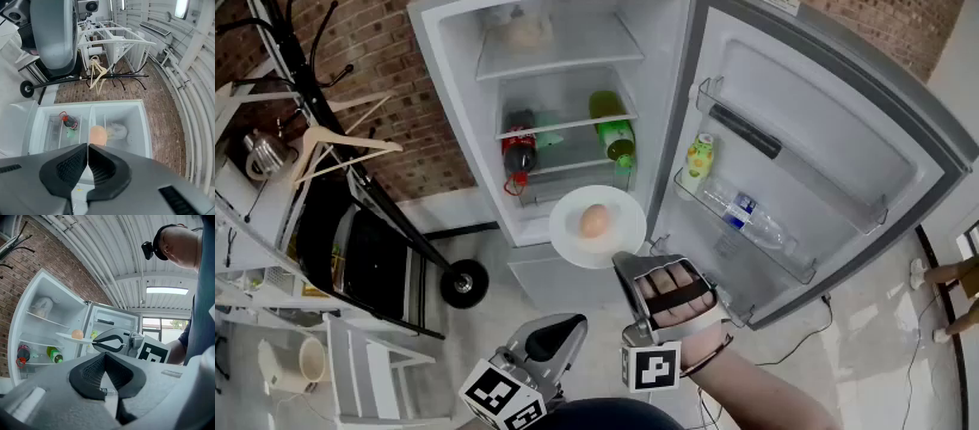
Prompt: Who's closer to the camera, the spot at x=111, y=103 or the spot at x=128, y=54?
Response: The spot at x=111, y=103

Prompt: What is the depth value of the spot at x=121, y=124?
Response: 78.6 cm

Prompt: Depth to the spot at x=126, y=111, please.
Response: 59.2 cm

Prompt: Check if the spot at x=83, y=59 is closer to camera than the spot at x=118, y=77.
Response: No

Prompt: I'd like the distance from the camera to the spot at x=60, y=131.
Response: 53.2 cm

Prompt: Roughly how far is the spot at x=121, y=124 from the spot at x=118, y=77 in the actual scene?
Response: 51.1 cm

Prompt: How much distance lies between the spot at x=60, y=131 and the spot at x=83, y=59, point to point?
Response: 107.3 cm

